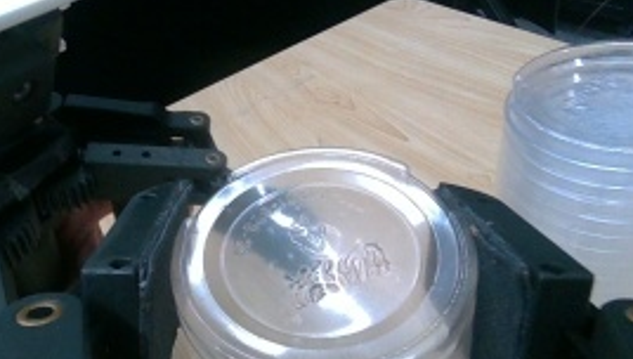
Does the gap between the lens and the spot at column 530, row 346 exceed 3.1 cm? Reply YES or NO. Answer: YES
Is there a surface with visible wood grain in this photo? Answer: Yes, a light surface with wood grain can be seen.
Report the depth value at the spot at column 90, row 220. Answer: ~18.5 cm
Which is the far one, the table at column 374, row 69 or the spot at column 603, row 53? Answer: the table at column 374, row 69
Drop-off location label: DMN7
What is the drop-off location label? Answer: The drop-off location label is DMN7.
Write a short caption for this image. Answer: A dark gripper holding a clear round plastic container over a wooden table.
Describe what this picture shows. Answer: A black gripper holds a clear round plastic container with embossed marks on top, above a light wooden table with a stack of similar clear plastic pieces at the right.
